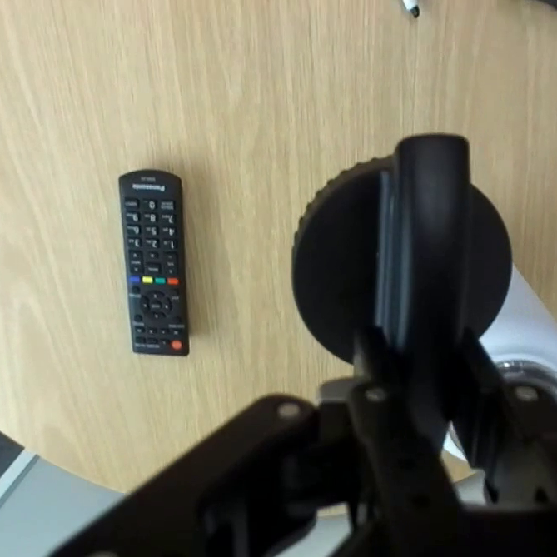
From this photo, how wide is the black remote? ~49 mm.
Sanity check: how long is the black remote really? ~158 mm.
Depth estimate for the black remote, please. ~486 mm.
